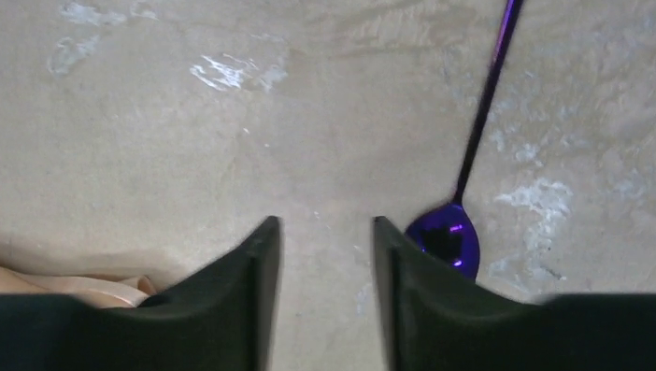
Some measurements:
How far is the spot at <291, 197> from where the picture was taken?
20 centimetres
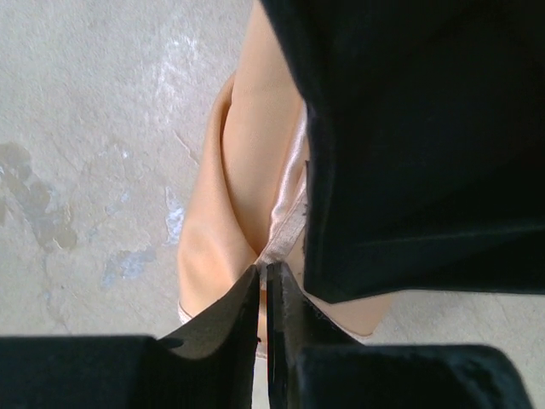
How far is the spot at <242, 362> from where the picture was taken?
8 centimetres
